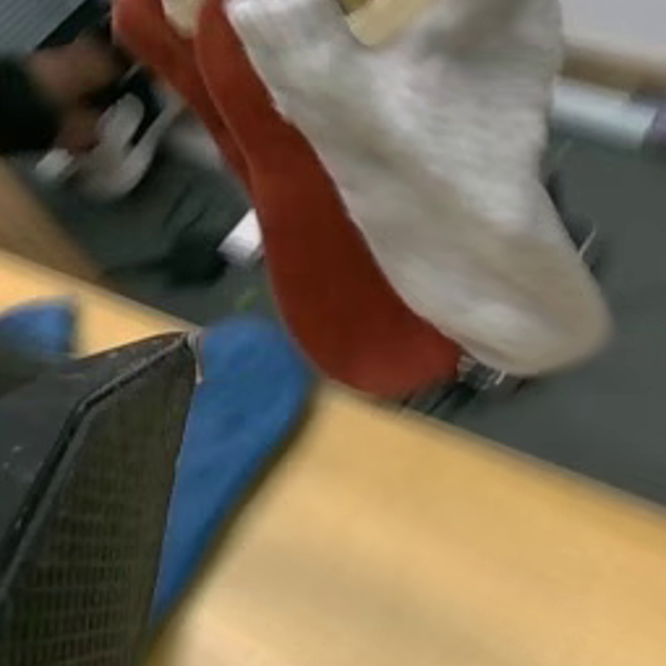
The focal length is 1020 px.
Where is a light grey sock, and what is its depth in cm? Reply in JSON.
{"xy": [421, 124], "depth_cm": 25.1}
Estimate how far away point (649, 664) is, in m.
0.297
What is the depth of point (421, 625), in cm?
32.1
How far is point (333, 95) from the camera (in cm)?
24.8
